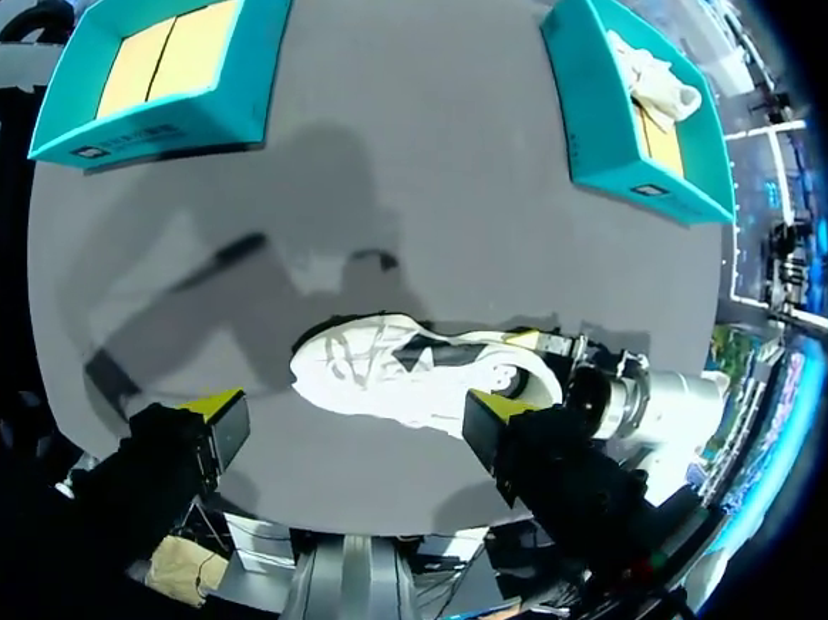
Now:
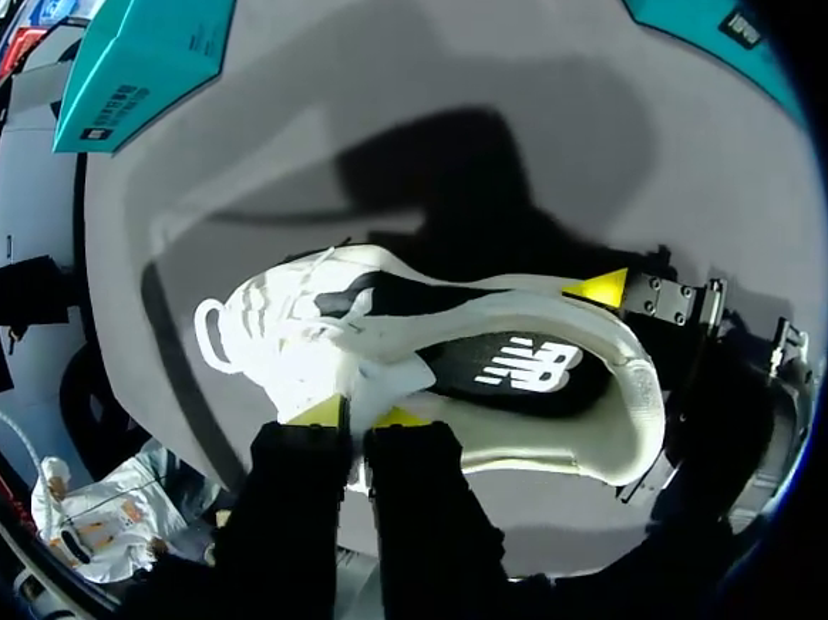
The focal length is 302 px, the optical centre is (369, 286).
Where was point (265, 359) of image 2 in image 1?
[353, 392]
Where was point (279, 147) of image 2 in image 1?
[332, 236]
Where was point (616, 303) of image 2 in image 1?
[533, 347]
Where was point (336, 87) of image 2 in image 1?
[383, 202]
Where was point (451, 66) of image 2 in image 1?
[460, 207]
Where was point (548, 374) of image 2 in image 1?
[500, 380]
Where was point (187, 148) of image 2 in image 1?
[217, 204]
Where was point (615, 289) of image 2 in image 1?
[533, 340]
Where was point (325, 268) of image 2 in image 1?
[389, 331]
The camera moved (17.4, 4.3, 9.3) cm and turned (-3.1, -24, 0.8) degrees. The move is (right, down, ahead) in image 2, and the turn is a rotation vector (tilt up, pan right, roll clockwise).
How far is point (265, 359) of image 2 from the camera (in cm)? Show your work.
Match in image 1: (353, 392)
Lens distortion: small
Without the rotation = (353, 392) rotated by (3.1, 24, -0.8) degrees = (485, 380)
Parallax in x = 485 - 265 = 220 px
Pixels from centre = 485 - 369 = 116 px
Depth = (focal length * move right - pixels from centre * move ahead) / parallax = (302 * 17.4 - 116 * 9.3) / 220 = (5254.8 - 1078.8) / 220 = 4176 / 220 = 19.0 cm
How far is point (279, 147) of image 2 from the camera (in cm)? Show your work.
Match in image 1: (332, 236)
Lens distortion: too large to triangulate
Estimated depth ≈ 23.0 cm
